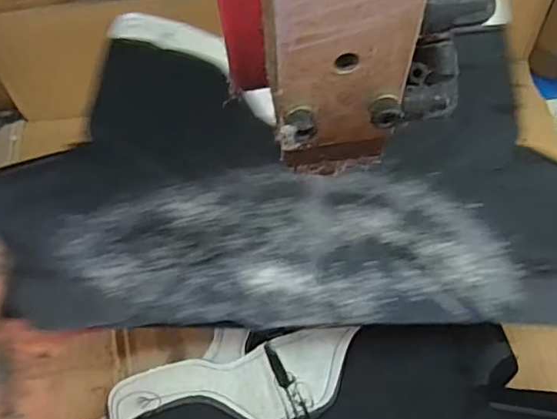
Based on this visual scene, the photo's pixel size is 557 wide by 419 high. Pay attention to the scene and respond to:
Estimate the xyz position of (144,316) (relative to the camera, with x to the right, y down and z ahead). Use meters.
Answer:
(-0.068, 0.054, 0.279)

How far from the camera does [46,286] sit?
11.06 inches

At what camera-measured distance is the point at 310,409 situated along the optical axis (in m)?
0.395

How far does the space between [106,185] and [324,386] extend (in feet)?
0.703

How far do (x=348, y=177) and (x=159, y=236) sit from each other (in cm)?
10.9

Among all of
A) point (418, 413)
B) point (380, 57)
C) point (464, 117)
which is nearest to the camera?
point (380, 57)

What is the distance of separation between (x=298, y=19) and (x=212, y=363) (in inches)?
13.66

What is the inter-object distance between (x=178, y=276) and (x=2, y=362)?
9.7 centimetres

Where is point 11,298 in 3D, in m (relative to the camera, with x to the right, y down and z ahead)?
(-0.136, 0.045, 0.281)

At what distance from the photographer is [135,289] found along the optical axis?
281 millimetres

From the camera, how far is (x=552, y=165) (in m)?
0.314

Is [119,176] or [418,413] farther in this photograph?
[418,413]

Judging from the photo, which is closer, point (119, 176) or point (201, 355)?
point (119, 176)

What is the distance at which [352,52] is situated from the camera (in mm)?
133

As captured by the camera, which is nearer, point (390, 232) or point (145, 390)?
point (390, 232)

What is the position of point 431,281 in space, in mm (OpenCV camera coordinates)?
(81, 38, 293)

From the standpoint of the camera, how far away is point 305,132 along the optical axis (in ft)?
0.480

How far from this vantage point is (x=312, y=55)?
13.1 cm

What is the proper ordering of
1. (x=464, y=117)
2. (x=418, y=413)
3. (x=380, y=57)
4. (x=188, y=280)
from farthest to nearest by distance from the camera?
(x=418, y=413) → (x=464, y=117) → (x=188, y=280) → (x=380, y=57)

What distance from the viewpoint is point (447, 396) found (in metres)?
0.401

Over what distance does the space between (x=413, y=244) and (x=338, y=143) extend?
0.484 ft

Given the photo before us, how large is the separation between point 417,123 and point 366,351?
0.179 m

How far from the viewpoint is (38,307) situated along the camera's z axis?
280 mm
